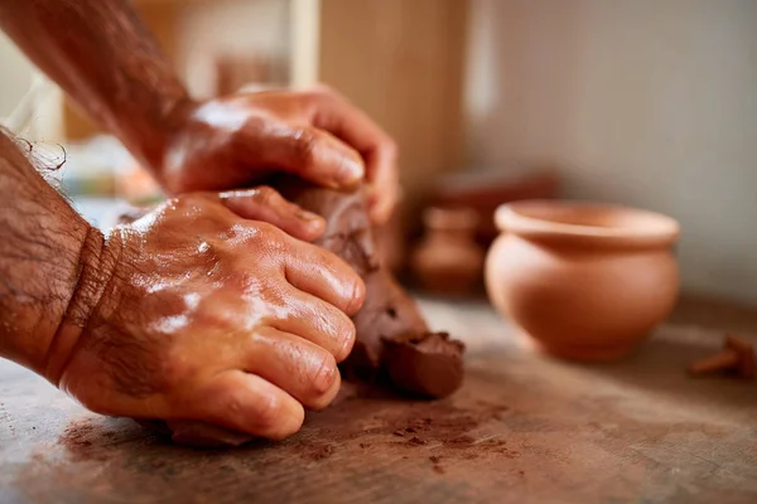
Looking at the picture, what's the actual width of the blurred clay pot in background @ [582, 274]? Roughly is fine. Don't use digits.
Answer: one hundred twenty-one millimetres
